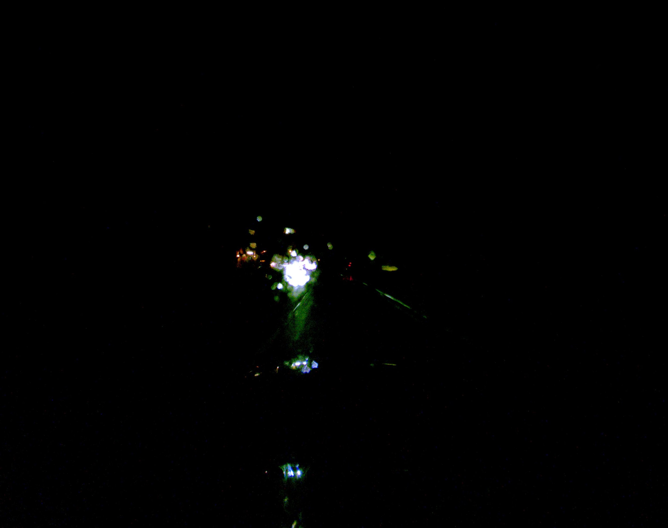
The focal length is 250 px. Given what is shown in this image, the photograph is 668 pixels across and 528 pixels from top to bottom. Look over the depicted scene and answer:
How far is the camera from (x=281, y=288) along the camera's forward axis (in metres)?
16.8

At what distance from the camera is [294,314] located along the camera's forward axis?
774cm

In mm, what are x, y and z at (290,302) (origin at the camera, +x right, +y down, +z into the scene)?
(-1961, 1610, 10252)

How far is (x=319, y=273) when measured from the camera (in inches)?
3047

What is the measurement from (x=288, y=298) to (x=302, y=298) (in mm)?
648

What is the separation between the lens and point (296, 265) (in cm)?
6046

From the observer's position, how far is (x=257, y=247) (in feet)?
227

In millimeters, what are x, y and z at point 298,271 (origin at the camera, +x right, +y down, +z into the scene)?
(-9759, 2178, 60274)

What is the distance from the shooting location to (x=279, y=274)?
107 ft

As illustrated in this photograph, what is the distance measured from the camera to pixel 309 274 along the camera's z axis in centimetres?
7704

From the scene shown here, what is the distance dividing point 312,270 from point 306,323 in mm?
70593

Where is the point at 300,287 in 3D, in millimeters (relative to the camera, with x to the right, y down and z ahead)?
(-2634, 1714, 17403)

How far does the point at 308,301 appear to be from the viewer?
10.6 m

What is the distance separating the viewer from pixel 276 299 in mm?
11151
